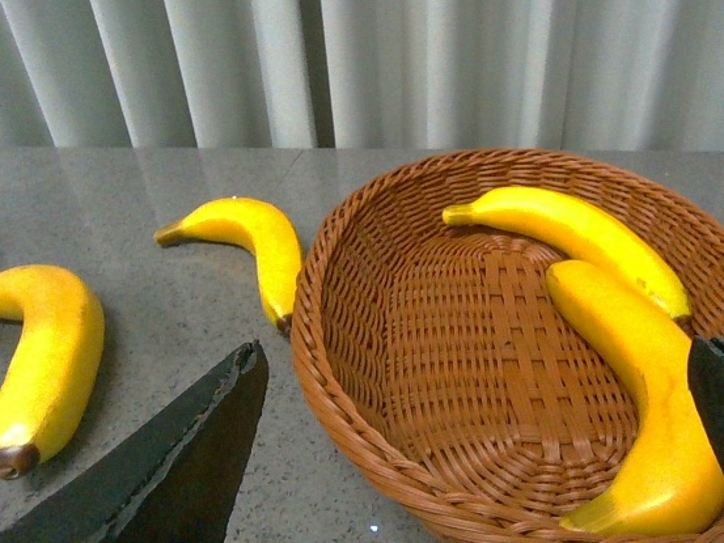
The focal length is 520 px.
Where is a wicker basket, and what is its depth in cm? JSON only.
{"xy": [443, 373], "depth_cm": 29.5}
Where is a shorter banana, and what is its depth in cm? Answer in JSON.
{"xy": [249, 223], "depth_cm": 40.5}
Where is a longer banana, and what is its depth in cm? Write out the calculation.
Position in the image: (557, 219)
Endpoints: (480, 197), (680, 281)
Size in the image = √((680 − 480)² + (281 − 197)²) = 217 px
Physical size ≈ 15.8 cm
Distance from the camera = focal length × physical size / size in the image = 520 × 15.8 / 217 = 37.9 cm
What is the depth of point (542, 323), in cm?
33.2
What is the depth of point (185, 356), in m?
0.324
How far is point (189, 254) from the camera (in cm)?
42.7
